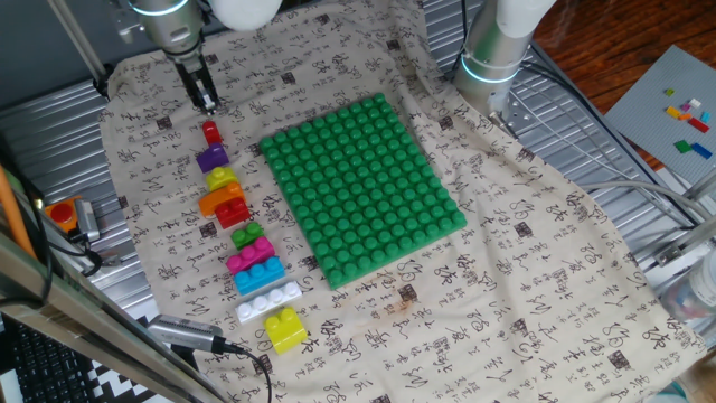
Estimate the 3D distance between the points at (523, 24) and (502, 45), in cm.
5.8
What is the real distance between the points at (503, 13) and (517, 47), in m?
0.105
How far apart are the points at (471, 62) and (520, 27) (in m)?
0.136
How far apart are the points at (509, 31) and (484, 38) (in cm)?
5.3
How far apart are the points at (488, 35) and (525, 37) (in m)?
0.070
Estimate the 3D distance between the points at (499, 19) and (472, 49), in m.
0.111
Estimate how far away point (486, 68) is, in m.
1.048
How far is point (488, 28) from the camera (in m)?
0.972
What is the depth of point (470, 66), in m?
1.072
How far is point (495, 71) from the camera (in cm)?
104.7
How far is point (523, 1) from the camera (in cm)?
88.4
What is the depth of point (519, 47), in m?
1.000
